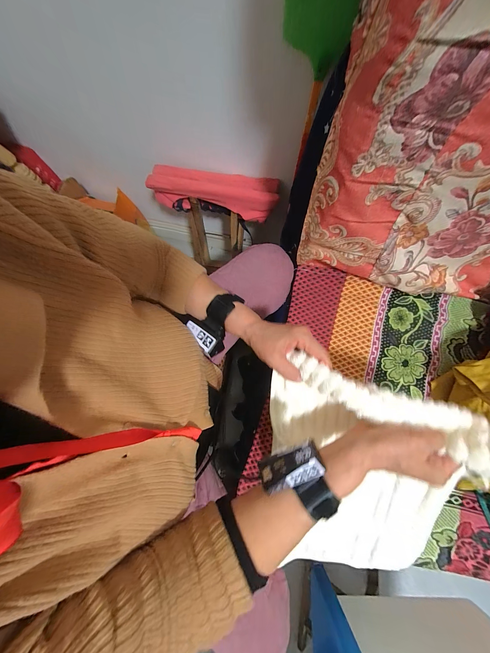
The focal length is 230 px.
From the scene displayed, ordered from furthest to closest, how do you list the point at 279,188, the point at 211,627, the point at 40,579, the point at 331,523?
the point at 279,188
the point at 331,523
the point at 211,627
the point at 40,579

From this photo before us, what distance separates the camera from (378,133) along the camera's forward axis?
0.248 metres

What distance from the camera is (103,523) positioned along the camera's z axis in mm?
169

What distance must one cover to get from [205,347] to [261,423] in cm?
21.8

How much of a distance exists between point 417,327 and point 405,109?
39.0 cm

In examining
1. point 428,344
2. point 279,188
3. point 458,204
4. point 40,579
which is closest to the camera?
point 40,579

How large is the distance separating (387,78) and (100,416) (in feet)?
1.300

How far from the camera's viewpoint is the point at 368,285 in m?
0.488

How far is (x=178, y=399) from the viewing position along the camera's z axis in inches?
10.82

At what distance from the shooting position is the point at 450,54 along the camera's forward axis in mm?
187

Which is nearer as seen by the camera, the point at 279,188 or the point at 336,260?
the point at 336,260

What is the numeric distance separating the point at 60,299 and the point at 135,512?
0.633ft

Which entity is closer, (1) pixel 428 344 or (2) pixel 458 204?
(2) pixel 458 204

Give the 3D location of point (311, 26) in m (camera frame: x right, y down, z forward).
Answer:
(0.096, -0.434, 0.331)

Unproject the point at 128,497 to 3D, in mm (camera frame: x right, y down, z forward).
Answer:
(-97, 143, 192)

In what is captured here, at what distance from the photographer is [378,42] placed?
0.206 meters

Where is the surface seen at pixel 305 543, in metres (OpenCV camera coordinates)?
(0.111, 0.401, 0.424)

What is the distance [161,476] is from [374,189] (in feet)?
1.401

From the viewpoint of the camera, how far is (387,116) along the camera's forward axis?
23.4 cm

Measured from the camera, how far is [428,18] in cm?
17.4

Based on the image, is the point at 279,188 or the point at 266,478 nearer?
the point at 266,478

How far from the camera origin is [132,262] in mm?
275

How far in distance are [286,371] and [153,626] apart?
24.4cm
